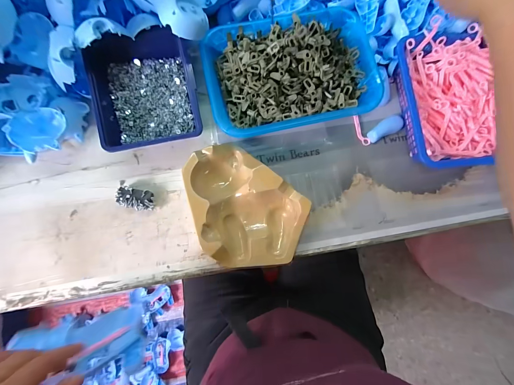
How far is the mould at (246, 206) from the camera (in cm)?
35.7
